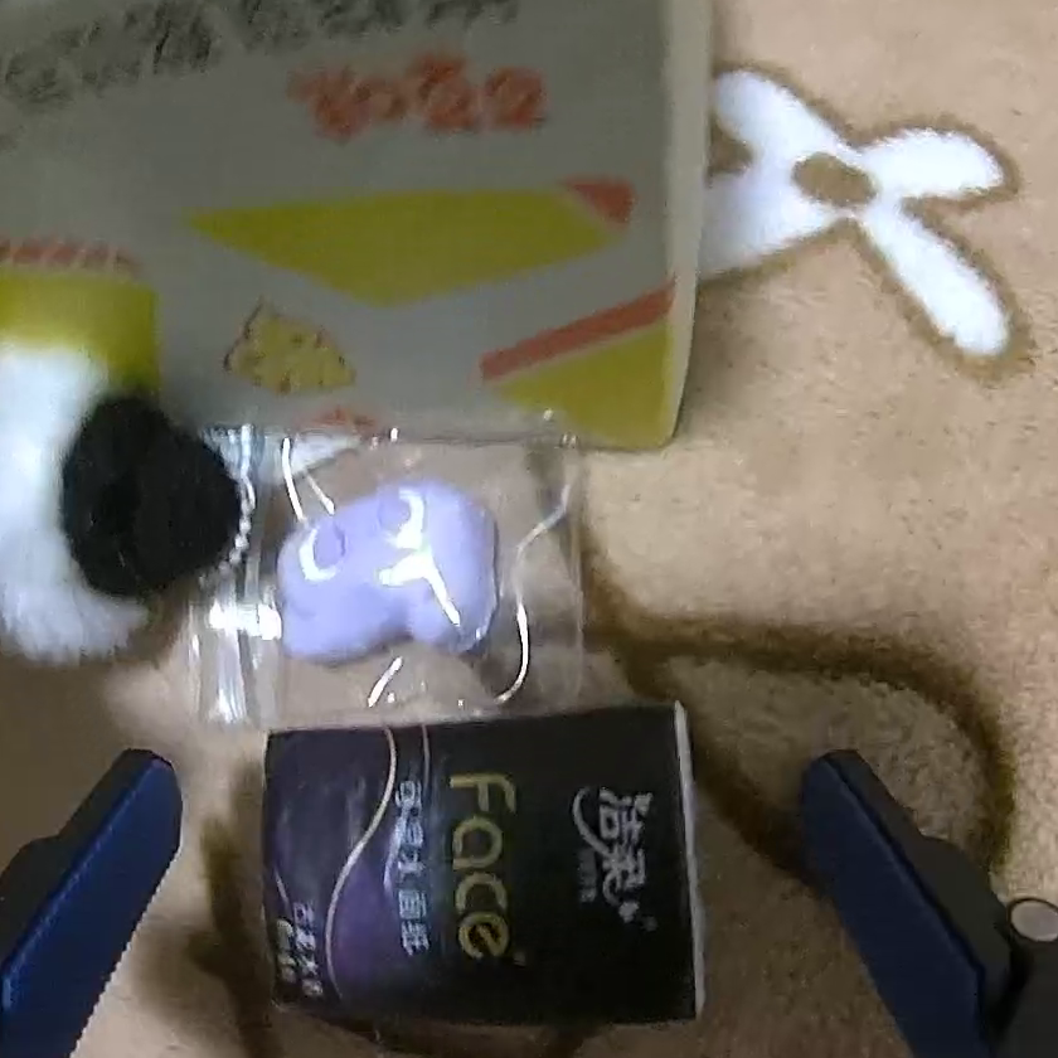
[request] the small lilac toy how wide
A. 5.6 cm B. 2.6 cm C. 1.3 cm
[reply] B.
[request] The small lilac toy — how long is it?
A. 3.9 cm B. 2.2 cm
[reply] A.
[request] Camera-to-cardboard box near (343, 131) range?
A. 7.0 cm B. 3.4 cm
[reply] A.
